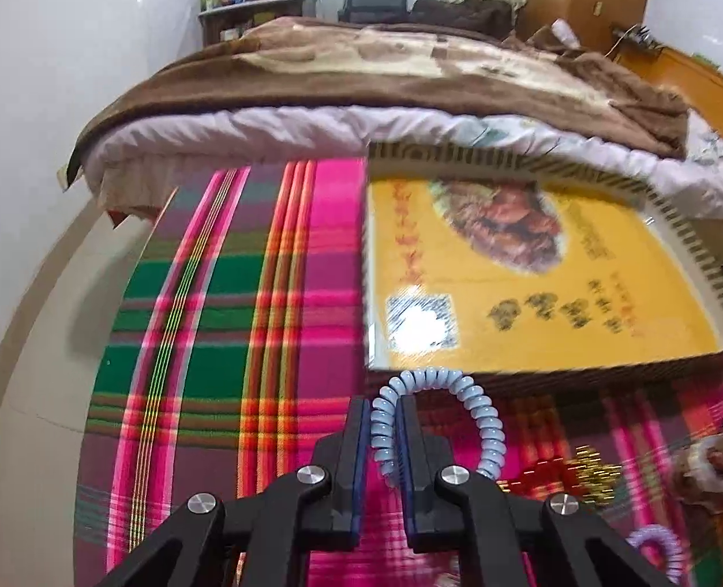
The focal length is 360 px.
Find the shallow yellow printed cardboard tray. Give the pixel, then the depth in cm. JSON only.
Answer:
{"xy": [557, 371], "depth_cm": 14.6}

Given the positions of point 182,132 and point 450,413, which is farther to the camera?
point 182,132

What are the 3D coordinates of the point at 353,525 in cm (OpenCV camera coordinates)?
(-0.2, 4.8, 6.3)

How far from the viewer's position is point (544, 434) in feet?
0.524

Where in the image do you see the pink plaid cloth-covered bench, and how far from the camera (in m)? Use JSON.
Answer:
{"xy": [205, 325], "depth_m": 0.207}

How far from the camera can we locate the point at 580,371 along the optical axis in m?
0.147

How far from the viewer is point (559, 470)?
14.3 centimetres

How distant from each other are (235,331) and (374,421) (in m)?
0.121

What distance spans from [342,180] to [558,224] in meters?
0.198

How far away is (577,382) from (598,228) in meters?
0.192

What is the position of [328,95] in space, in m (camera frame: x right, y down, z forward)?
(-0.066, -0.367, 0.583)

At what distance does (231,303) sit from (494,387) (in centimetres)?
16.5

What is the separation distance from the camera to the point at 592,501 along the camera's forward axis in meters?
0.130

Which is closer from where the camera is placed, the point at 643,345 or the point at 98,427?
the point at 98,427

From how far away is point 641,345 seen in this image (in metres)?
0.191

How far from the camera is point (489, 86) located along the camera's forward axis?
2.396 ft

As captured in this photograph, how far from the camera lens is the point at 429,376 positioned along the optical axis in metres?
0.129

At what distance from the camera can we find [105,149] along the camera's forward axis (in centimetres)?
50.6

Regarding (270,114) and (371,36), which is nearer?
(270,114)

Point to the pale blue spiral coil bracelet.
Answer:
[482, 417]
